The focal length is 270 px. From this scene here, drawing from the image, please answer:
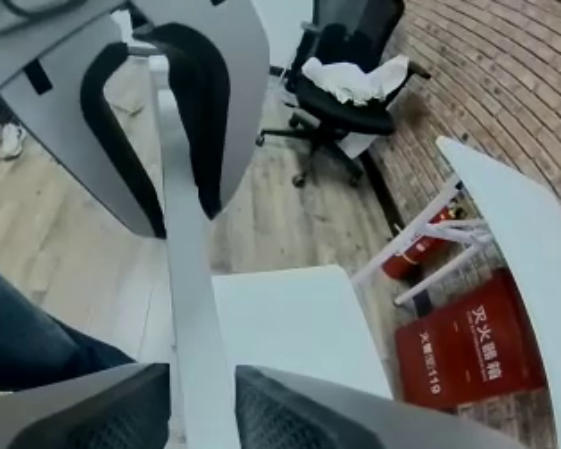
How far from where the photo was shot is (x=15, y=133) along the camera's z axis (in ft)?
3.392

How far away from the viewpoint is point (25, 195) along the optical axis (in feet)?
2.864

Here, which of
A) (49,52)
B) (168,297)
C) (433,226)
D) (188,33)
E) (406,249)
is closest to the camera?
(49,52)

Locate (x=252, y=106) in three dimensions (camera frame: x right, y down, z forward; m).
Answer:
(-0.011, -0.052, 0.117)

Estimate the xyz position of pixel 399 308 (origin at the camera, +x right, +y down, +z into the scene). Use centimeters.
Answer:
(53.5, 35.8, 119.1)

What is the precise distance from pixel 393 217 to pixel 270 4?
1850 millimetres

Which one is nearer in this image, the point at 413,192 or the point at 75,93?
the point at 75,93

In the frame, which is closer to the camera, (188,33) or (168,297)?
(188,33)

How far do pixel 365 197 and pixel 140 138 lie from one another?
1.323 metres

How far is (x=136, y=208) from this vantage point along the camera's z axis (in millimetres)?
113

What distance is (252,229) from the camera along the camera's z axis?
3.937 feet

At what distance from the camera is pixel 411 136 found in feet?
4.749

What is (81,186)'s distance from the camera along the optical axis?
3.322ft

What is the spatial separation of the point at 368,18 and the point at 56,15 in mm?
1730

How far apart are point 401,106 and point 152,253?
60.49 inches

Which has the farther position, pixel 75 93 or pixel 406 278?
pixel 406 278

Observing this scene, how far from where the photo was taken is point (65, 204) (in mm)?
928

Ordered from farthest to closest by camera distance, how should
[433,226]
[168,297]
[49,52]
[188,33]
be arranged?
[168,297] → [433,226] → [188,33] → [49,52]

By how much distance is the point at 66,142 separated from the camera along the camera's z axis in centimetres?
8.2

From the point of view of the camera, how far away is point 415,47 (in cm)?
141.2

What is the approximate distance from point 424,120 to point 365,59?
46.0 cm

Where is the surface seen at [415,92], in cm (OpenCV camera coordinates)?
(75.8, -70.5, 142.4)

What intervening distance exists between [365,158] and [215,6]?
1849 millimetres
